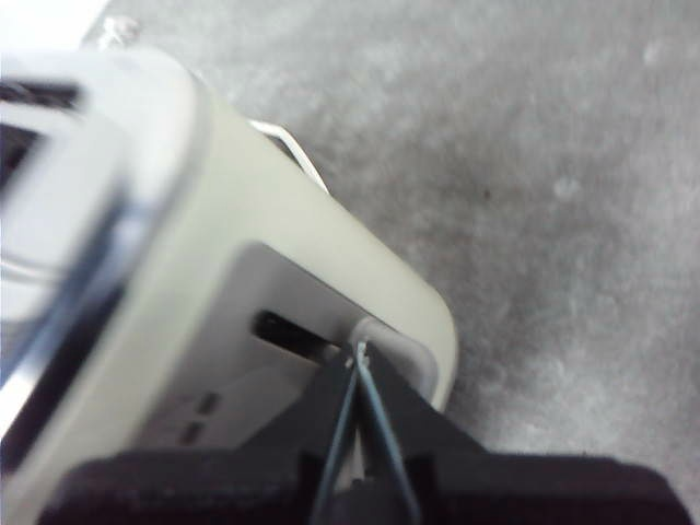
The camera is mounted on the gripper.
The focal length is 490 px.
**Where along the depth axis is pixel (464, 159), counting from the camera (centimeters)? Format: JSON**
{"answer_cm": 28.8}

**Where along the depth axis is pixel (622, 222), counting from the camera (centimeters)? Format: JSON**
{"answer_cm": 22.4}

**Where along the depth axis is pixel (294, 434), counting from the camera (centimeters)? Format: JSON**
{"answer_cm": 8.4}

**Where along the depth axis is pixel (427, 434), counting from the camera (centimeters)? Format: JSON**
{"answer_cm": 8.5}

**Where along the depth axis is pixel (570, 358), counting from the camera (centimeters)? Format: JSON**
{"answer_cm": 21.1}

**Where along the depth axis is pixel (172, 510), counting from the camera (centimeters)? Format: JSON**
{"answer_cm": 5.3}

